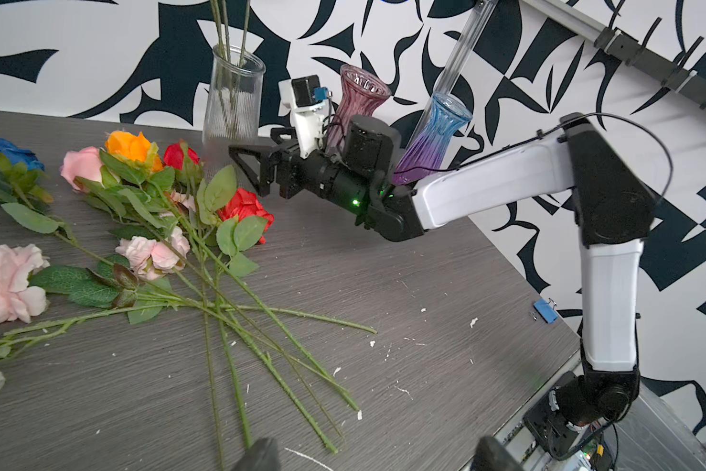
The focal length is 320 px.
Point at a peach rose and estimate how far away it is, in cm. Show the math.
Position in the image: (82, 164)
Opposite edges: (61, 175), (100, 167)
Apparent size = sqrt((100 - 61)**2 + (175 - 167)**2) = 40 px
Actual size ~ 4.9 cm
Distance from the camera = focal length * actual size / apparent size = 320 * 4.9 / 40 = 39.2 cm
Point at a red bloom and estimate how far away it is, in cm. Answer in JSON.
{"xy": [244, 206], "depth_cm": 46.7}
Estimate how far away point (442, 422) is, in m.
0.447
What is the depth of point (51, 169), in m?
0.444
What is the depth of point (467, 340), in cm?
57.6
